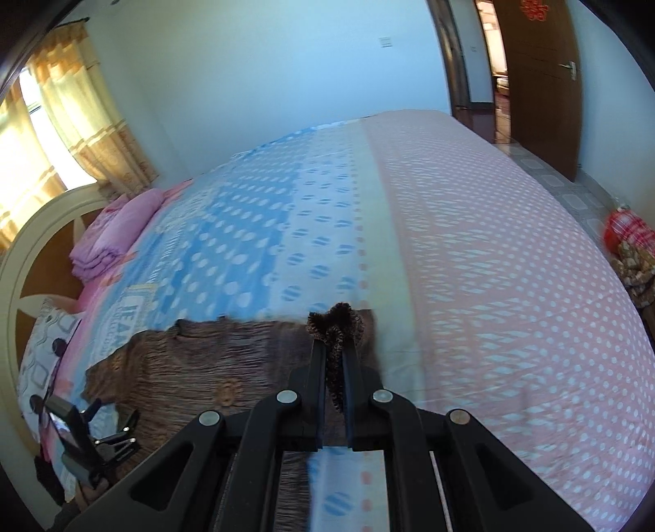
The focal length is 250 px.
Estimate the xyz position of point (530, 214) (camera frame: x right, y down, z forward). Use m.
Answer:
(0.397, -0.133, 0.369)

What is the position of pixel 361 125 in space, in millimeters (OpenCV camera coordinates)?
(137, -688, 950)

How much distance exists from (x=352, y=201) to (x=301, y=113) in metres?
1.709

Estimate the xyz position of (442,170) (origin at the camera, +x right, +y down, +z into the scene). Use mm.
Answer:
(278, -278, 540)

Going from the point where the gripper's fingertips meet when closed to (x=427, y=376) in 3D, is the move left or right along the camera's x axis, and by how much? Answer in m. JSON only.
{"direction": "right", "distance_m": 0.112}

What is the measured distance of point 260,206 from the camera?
661 millimetres

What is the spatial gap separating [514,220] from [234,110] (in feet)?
7.159

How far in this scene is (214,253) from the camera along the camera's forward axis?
1.902 feet

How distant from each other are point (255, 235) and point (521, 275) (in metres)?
0.539

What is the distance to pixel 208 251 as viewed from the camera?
59.9cm

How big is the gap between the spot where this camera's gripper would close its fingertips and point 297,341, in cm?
20.4

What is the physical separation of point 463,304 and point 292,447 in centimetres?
31.1

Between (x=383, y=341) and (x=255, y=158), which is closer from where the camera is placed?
(x=383, y=341)

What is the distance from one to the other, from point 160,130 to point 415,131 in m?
2.246

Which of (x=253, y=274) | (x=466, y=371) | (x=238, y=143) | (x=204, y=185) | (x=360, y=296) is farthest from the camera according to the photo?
(x=238, y=143)

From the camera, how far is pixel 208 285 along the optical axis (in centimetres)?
50.3

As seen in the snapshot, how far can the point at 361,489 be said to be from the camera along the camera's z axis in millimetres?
197

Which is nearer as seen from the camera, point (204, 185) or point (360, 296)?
point (360, 296)

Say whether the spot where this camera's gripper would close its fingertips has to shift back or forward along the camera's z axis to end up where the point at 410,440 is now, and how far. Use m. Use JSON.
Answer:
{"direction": "back", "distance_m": 0.072}

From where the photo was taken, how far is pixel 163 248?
28.13 inches

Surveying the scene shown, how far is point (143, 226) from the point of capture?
1.005 meters

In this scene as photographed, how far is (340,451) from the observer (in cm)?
23.1

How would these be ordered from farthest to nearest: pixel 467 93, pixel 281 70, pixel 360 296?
1. pixel 467 93
2. pixel 281 70
3. pixel 360 296

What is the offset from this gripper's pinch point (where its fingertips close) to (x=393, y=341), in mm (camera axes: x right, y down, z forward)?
(79, 39, 180)

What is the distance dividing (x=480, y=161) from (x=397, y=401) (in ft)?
2.317

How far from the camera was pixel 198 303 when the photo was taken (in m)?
0.477

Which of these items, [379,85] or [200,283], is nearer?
[200,283]
